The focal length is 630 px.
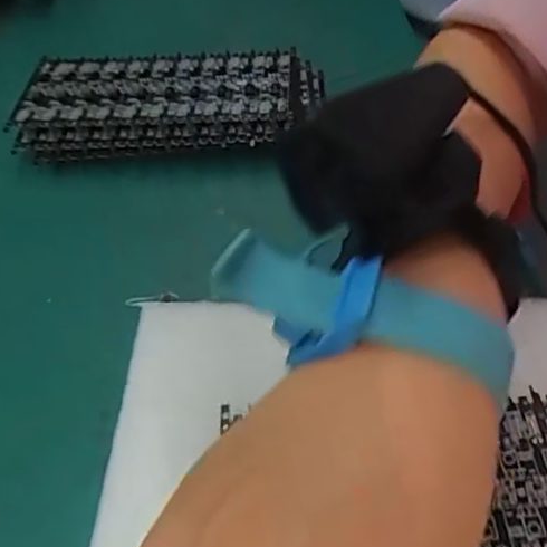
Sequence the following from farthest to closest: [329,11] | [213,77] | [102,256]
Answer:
[329,11], [213,77], [102,256]

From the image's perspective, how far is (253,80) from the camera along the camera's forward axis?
1.217 ft

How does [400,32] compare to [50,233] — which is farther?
[400,32]

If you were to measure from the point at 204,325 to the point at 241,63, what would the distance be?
18.3 cm

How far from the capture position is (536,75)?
254 mm

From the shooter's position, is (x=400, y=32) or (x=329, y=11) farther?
(x=400, y=32)

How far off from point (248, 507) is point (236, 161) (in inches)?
9.70

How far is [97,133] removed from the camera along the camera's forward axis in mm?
359

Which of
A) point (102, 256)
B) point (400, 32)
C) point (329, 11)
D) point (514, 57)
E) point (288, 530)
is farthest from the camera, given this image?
point (400, 32)

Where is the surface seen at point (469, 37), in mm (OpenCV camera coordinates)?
(79, -95, 252)

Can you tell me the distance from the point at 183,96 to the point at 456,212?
235 millimetres

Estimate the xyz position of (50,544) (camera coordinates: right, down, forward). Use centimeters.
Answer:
(-11.5, 13.9, 32.3)

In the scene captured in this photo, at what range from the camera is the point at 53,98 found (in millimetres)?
376

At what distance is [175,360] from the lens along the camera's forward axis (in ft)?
0.900

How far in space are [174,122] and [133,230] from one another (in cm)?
6.6

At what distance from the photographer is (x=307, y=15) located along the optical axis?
81.1 centimetres

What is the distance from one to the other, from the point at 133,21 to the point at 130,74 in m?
0.402

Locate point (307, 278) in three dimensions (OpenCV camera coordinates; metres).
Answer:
(0.009, 0.001, 0.173)

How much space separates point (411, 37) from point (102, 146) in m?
0.724

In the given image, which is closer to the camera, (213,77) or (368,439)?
(368,439)

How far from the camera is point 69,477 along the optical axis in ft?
1.093

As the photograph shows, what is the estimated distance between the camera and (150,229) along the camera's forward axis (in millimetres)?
348

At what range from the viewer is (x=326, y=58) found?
3.108 ft
